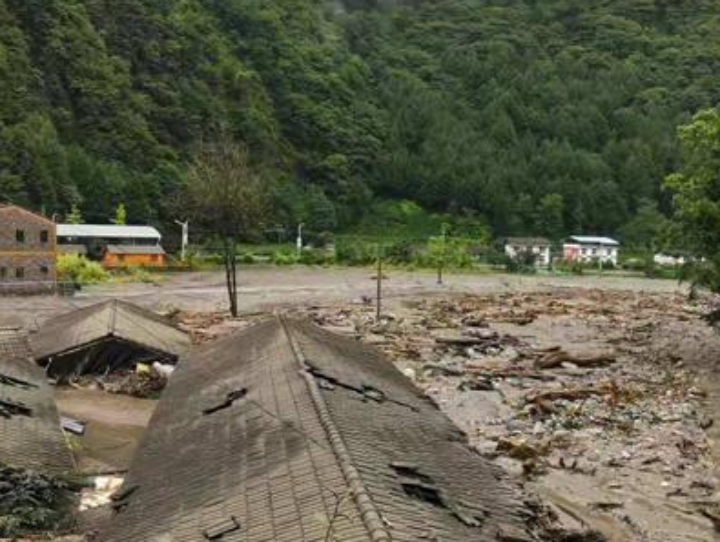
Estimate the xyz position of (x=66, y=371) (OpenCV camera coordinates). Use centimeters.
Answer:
(-921, 317, 2515)

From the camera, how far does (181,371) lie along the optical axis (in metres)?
20.1

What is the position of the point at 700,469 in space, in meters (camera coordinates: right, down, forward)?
(7.61, 4.44, 17.23)

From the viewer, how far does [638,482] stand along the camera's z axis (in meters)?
16.2

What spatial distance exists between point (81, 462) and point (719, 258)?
2288 centimetres

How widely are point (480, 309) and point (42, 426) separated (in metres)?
41.7

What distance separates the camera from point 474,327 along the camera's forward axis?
42830mm

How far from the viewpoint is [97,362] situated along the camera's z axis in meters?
25.7

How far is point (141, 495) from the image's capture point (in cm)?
1070

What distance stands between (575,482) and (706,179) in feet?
57.8

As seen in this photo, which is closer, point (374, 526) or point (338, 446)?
point (374, 526)

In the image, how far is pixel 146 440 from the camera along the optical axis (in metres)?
14.2

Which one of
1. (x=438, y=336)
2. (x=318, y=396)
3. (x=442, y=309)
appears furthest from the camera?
(x=442, y=309)

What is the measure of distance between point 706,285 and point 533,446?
604 inches

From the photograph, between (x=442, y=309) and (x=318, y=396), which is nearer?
(x=318, y=396)

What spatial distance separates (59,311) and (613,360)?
36.0 m

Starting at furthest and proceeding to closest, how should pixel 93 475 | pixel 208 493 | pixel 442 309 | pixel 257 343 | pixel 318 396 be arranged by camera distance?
pixel 442 309
pixel 257 343
pixel 93 475
pixel 318 396
pixel 208 493

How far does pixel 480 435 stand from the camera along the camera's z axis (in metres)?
20.0

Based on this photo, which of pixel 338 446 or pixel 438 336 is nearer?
pixel 338 446

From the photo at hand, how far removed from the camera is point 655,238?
111 ft

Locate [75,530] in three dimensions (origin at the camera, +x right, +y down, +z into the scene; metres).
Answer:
(-4.12, 3.76, 11.55)

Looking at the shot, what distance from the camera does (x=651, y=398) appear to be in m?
24.5

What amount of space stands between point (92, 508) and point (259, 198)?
3851 centimetres
